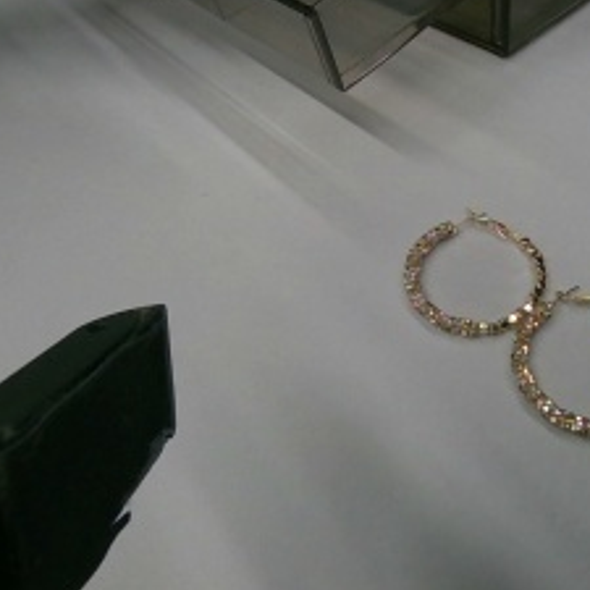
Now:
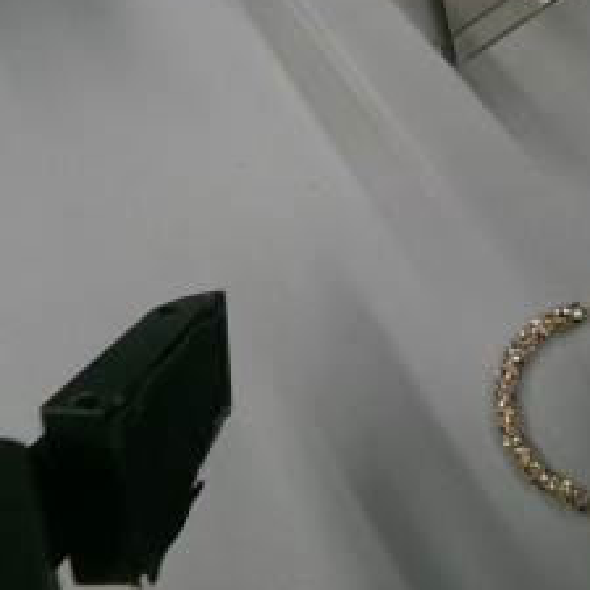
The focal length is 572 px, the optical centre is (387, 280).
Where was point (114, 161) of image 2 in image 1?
[102, 210]
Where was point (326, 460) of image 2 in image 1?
[292, 352]
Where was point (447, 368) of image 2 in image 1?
[370, 279]
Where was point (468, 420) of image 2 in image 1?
[389, 305]
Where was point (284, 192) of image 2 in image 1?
[238, 204]
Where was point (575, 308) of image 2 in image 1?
[449, 224]
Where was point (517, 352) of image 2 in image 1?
[416, 260]
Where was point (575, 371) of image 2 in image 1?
[455, 262]
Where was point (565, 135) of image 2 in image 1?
[425, 140]
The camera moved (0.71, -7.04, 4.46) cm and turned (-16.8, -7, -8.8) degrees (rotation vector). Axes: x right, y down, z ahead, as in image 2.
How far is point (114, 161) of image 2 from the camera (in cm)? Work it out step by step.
Match in image 1: (102, 210)
Lens distortion: small
Without the rotation = (102, 210) rotated by (16.8, 7, 8.8) degrees = (191, -4)
Shift in y = -4 - 161 = -165 px
Pixels from centre = -4 - 280 = -284 px
Depth = (focal length * move down - pixels from centre * move ahead) / shift = (572 * (-7.04) - (-284) * 4.46) / (-165) = (-4026.88 - (-1266.64)) / (-165) = -2760.24 / (-165) = 16.7 cm
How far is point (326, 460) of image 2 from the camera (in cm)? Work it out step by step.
Match in image 1: (292, 352)
Lens distortion: small
Without the rotation = (292, 352) rotated by (16.8, 7, 8.8) degrees = (366, 174)
Shift in y = 174 - 460 = -286 px
Pixels from centre = 174 - 280 = -106 px
Depth = (focal length * move down - pixels from centre * move ahead) / shift = (572 * (-7.04) - (-106) * 4.46) / (-286) = (-4026.88 - (-472.76)) / (-286) = -3554.12 / (-286) = 12.4 cm
